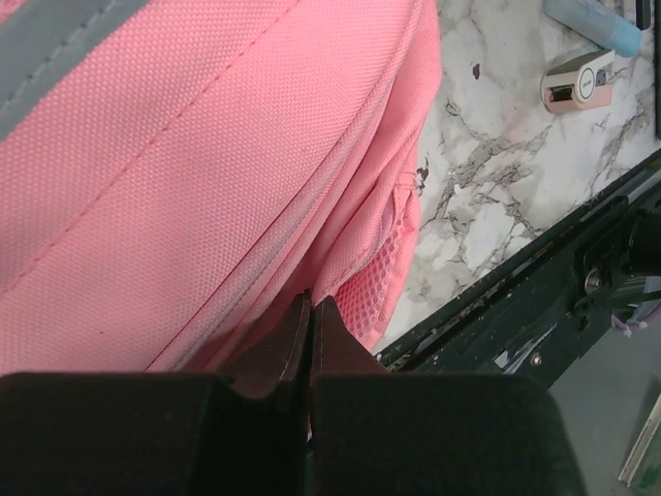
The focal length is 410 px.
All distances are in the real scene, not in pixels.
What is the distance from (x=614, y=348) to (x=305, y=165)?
47.9cm

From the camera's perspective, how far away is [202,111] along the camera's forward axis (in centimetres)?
9.6

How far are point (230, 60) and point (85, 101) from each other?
0.109ft

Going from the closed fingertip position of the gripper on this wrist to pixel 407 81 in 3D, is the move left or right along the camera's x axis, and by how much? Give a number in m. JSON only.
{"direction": "right", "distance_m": 0.032}

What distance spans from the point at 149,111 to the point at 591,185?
1.284 ft

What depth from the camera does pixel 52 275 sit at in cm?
9.3

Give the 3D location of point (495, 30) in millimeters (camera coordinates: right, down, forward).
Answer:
(107, -147, 264)

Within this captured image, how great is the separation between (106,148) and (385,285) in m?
0.102

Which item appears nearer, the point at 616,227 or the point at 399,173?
the point at 399,173

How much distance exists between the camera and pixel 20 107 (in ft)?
0.264

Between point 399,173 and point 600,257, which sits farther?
point 600,257

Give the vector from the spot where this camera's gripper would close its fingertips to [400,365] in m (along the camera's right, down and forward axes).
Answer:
(0.051, 0.056, 0.123)

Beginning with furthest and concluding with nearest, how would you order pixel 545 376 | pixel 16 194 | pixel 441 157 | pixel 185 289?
pixel 545 376 → pixel 441 157 → pixel 185 289 → pixel 16 194

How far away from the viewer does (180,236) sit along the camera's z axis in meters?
0.104

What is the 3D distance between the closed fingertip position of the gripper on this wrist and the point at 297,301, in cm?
1.5

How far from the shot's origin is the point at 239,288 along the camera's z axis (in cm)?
11.8

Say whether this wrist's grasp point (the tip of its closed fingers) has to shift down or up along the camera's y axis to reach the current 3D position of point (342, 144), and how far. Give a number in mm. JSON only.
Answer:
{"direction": "up", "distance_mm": 52}

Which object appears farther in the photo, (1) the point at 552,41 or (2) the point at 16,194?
(1) the point at 552,41

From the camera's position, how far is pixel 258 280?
12.6 cm

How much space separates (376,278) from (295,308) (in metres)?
0.040

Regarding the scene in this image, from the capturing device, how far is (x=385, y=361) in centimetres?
26.1

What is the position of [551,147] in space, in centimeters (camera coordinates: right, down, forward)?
(17.3, -8.5, 32.1)

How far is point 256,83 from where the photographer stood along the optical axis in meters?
0.100

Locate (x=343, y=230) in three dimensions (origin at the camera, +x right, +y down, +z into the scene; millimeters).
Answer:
(3, -8, 144)

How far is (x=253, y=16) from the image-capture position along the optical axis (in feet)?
0.315

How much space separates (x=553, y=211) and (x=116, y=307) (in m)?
0.340

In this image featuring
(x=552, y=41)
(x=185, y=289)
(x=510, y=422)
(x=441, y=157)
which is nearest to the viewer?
(x=510, y=422)
